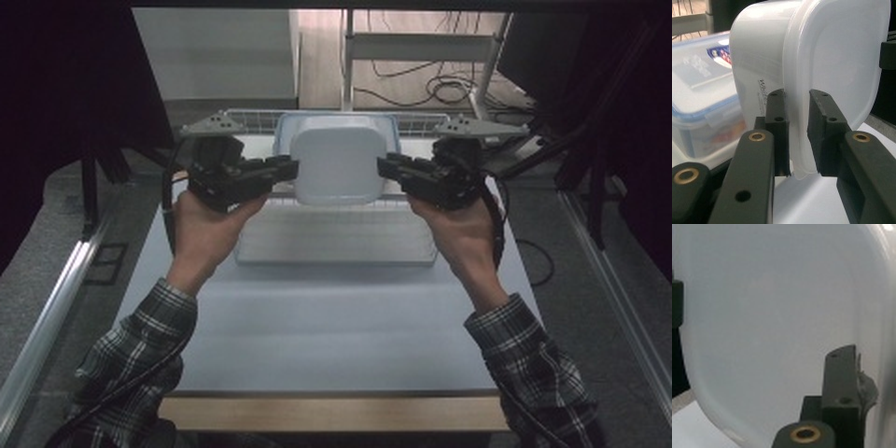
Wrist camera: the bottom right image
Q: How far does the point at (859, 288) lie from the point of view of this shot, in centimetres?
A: 10.3 centimetres
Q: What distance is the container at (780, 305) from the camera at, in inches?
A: 5.8 inches
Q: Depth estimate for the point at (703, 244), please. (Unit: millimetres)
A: 175 millimetres
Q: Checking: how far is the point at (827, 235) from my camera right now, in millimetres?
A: 110 millimetres
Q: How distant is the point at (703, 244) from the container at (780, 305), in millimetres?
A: 53 millimetres
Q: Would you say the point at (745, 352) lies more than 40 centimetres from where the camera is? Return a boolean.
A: false
